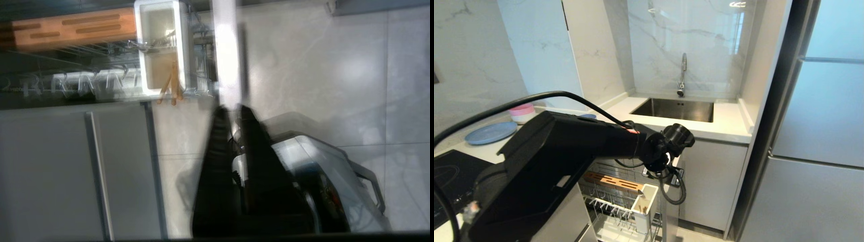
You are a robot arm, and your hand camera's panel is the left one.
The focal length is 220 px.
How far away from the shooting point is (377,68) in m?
0.85

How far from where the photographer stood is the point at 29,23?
41.9 centimetres

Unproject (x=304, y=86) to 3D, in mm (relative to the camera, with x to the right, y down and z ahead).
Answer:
(358, -148, 879)

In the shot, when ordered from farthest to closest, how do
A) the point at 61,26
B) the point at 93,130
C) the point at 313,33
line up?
1. the point at 313,33
2. the point at 93,130
3. the point at 61,26

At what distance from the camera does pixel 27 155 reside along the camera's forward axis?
0.40 meters

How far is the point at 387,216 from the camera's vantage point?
0.98 meters

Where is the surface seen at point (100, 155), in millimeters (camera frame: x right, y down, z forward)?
(-310, 86, 592)

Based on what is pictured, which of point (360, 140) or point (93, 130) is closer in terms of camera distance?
point (93, 130)

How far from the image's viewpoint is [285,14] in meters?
0.83

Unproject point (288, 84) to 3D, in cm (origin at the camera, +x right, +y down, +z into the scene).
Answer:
(29.5, -15.8, 88.0)

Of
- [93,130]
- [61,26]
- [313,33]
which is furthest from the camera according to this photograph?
[313,33]

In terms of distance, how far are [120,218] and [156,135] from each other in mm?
398

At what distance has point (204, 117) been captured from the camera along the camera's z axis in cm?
93.2

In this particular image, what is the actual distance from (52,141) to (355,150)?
41.88 inches

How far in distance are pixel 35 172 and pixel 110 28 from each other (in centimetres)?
30.2

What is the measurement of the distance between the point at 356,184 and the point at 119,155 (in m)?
0.77

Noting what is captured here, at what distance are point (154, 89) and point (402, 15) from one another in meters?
0.95

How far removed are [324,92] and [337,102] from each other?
77 mm

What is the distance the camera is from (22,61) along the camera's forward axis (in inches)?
17.68

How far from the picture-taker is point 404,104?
87.8cm

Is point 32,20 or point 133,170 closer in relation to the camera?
point 32,20

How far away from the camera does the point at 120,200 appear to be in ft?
2.15
